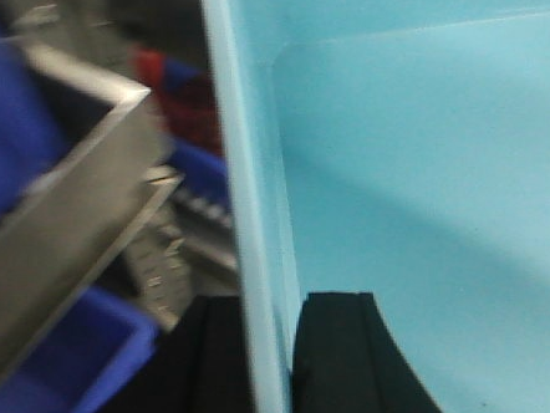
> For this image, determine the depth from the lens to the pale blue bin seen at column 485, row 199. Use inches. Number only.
7.7
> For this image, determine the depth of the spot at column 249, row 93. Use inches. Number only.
4.8
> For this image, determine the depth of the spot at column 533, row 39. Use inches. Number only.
8.3
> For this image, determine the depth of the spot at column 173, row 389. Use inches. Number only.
3.1
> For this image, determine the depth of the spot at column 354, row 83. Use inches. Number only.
8.4
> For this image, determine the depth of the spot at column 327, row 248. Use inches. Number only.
7.8
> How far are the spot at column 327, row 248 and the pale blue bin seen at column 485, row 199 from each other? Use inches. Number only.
2.1
